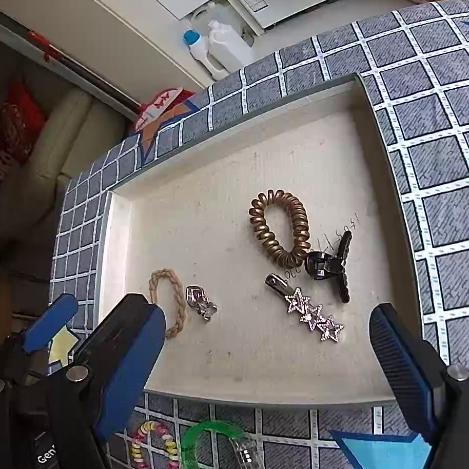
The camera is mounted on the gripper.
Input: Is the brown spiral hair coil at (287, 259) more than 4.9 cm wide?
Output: no
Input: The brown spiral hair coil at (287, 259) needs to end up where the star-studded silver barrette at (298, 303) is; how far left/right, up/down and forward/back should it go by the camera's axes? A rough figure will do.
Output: right: 1 cm / down: 3 cm / back: 1 cm
